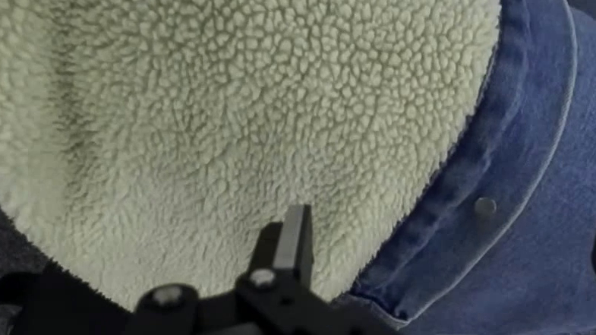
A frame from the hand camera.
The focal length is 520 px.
What's the depth of point (x=176, y=42) in this frame (centimeters)?
20.4 cm

Has point (x=564, y=54) got more than 30 cm of space between it and the camera?
no

Is point (x=246, y=39) more distant from the camera than 46 cm?
no

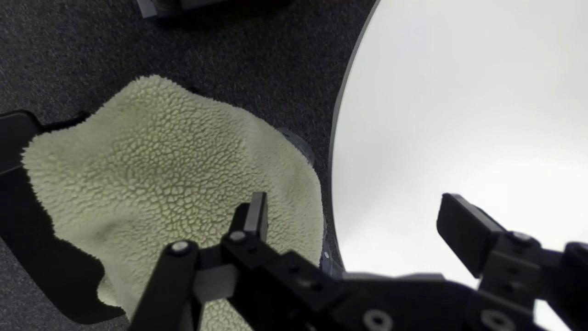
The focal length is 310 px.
What's the depth of point (x=329, y=308) in this frame (centimeters)?
7.7 cm

Has point (x=354, y=69) got more than 90 cm of space between it and the camera?
no

Is point (x=460, y=245) more distant from the camera than 8 cm?
yes

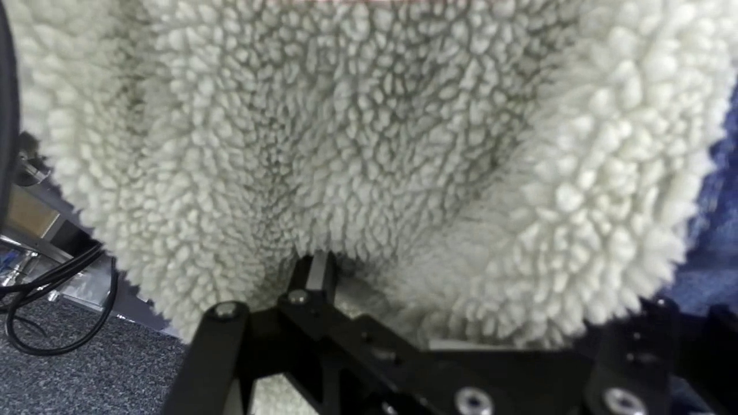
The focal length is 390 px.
What's the depth of point (x=425, y=398) in this frame (centimeters)?
7.1 cm

Has point (x=638, y=331) got more than 5.4 cm of space between it and the camera?
yes

Is point (x=153, y=365) more distant from the camera than 200 cm?
no

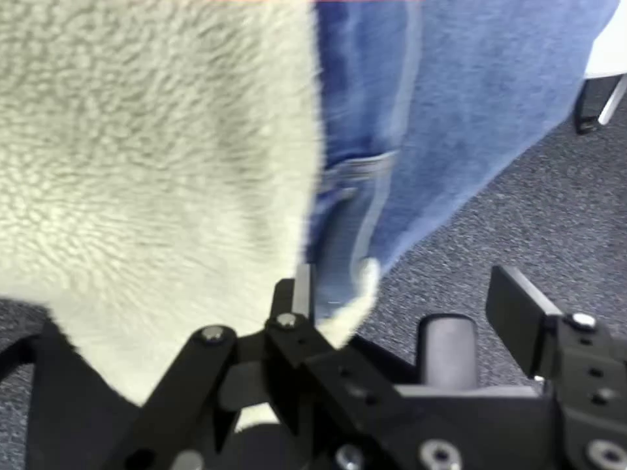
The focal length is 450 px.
What's the depth of point (x=588, y=125) in this frame (centimeters)?
159.0 cm

Has point (x=601, y=247) got more than 70 cm of space between it and the camera?
yes

Is point (x=481, y=211) more distant from the camera than 60 cm?
yes

